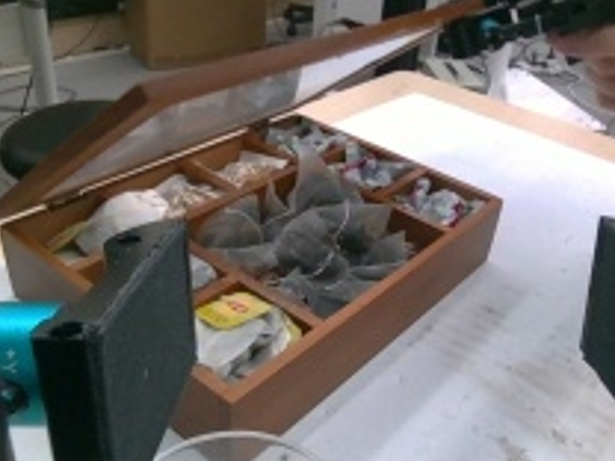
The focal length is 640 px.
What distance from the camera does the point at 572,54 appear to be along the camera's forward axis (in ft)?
1.24

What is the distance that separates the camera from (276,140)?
1.669 feet

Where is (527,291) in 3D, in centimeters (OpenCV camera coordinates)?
(15.4, 4.2, 44.1)

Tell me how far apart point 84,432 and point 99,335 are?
0.01 m

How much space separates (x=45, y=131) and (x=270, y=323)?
947mm

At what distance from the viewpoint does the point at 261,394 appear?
287 mm

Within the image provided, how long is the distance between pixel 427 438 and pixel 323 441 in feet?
0.18

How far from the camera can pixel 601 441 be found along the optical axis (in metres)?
0.33

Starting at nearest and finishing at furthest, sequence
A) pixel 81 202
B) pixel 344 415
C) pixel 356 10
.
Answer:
pixel 344 415
pixel 81 202
pixel 356 10

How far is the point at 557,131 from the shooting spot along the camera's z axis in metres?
0.72

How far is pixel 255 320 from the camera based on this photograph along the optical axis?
315mm

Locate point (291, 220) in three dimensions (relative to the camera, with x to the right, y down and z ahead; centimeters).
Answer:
(-1.0, -0.6, 40.0)

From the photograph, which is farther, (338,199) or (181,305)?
(338,199)

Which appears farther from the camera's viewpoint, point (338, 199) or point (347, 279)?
point (338, 199)

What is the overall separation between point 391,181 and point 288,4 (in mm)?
2901

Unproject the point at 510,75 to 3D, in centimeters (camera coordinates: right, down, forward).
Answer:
(85.3, -65.2, 267.8)

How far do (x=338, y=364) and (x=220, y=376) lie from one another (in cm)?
7.5

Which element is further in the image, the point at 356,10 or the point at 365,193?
the point at 356,10

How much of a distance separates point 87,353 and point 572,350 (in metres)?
0.38

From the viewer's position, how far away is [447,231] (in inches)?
15.73

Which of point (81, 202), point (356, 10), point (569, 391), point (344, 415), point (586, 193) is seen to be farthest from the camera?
point (356, 10)

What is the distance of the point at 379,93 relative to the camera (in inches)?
30.38

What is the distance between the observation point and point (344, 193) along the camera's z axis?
0.43m
